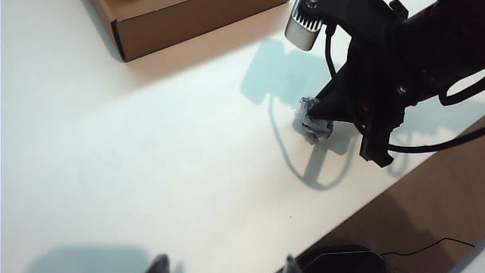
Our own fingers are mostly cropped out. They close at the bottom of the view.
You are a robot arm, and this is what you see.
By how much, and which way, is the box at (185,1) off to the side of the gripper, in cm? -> Left by 6.2 centimeters
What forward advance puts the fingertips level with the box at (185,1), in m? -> 0.274 meters
